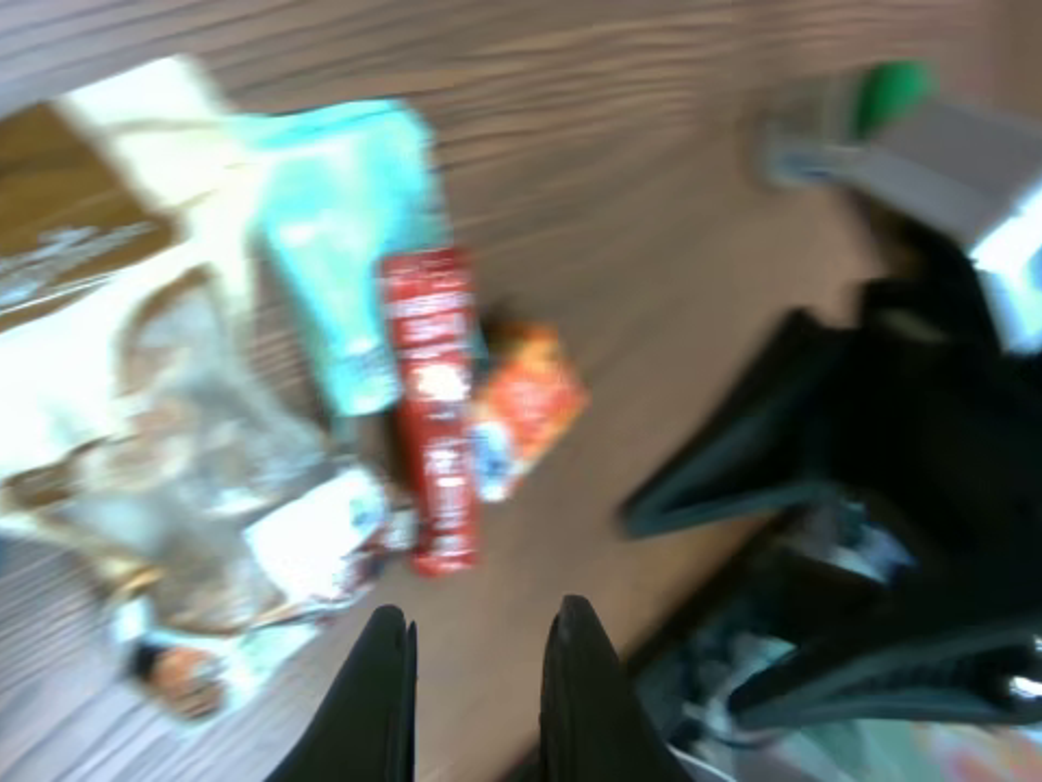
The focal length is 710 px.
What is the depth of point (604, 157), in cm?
38.1
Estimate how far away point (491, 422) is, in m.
0.322
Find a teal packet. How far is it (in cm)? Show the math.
Location: (350, 196)
Edge pixels: (330, 108), (392, 403)
Size in the image = sqrt((392 - 330)^2 + (403 - 108)^2) = 301 px
Actual size: about 11.6 cm
Distance = focal length * actual size / size in the image = 710 * 11.6 / 301 = 27.4 cm
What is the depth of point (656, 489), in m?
0.197
